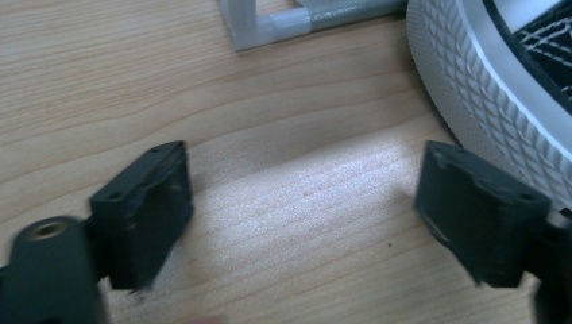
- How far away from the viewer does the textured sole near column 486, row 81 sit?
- approximately 3.5 inches
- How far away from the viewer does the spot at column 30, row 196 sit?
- approximately 3.9 inches
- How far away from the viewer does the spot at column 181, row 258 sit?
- approximately 3.6 inches
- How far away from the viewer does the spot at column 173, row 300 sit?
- approximately 3.4 inches
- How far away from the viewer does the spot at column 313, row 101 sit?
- approximately 4.7 inches
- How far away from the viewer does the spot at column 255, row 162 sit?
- approximately 4.2 inches
